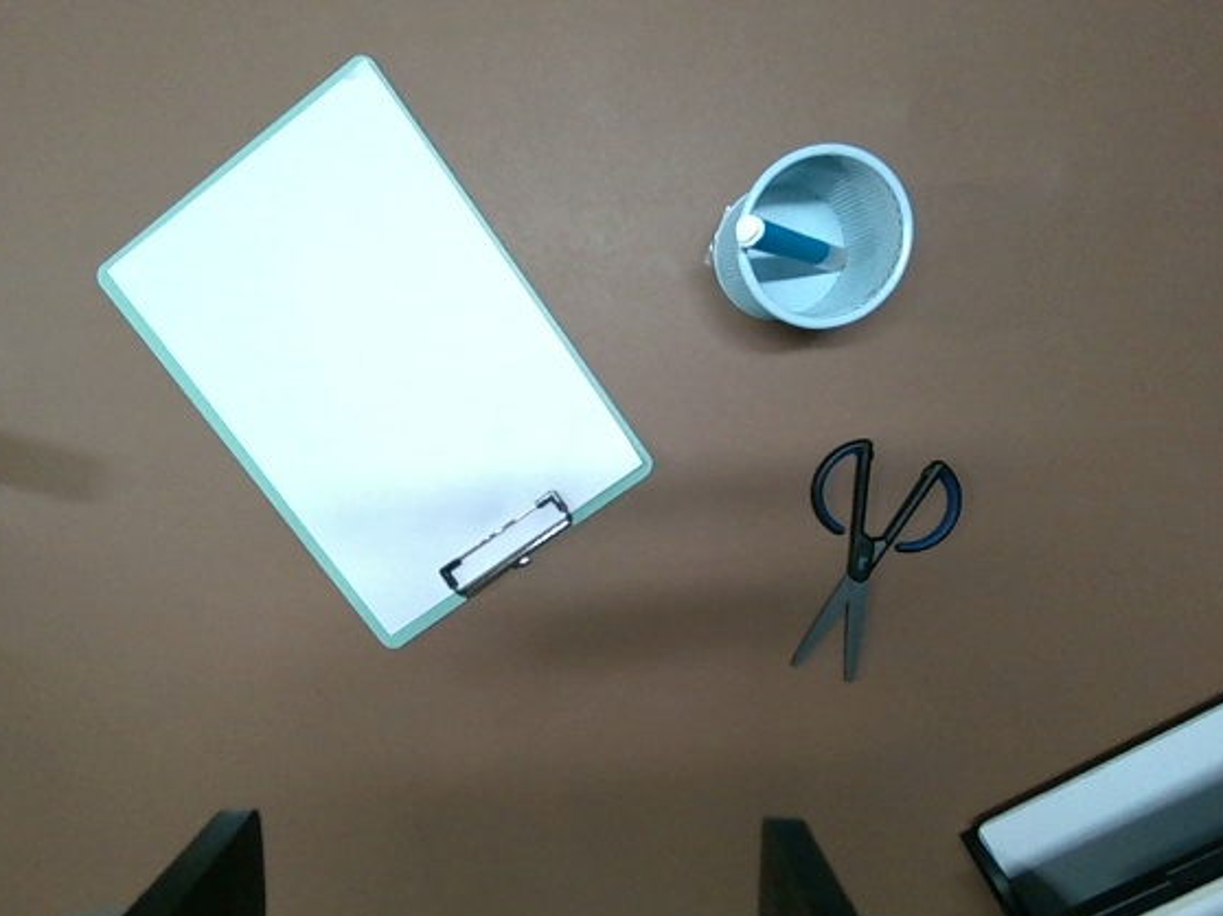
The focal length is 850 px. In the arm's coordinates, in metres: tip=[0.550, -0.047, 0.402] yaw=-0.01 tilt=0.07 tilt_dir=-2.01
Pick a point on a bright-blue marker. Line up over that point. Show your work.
Bright-blue marker: pixel (790, 246)
Going straight down, the gripper lands at: (570, 509)
Offset right in the image ~ 0.120 m
Offset up in the image ~ 0.153 m
Image right, in the arm's axes = (cos(yaw), sin(yaw)) = (cos(-0.01), sin(-0.01)) = (1.000, -0.010)
Image up, in the arm's axes = (-sin(yaw), cos(yaw)) = (0.010, 1.000)
Move = offset right * image right + offset up * image up = 0.120 * (1.000, -0.010) + 0.153 * (0.010, 1.000) = (0.122, 0.152) m
Goal = tip + move = (0.550, -0.047) + (0.122, 0.152) = (0.672, 0.105) m
Length of the move = sqrt(0.122**2 + 0.152**2) = 0.195 m
Lined up already (within 0.02 m)? 0.195 >= 0.02, so no
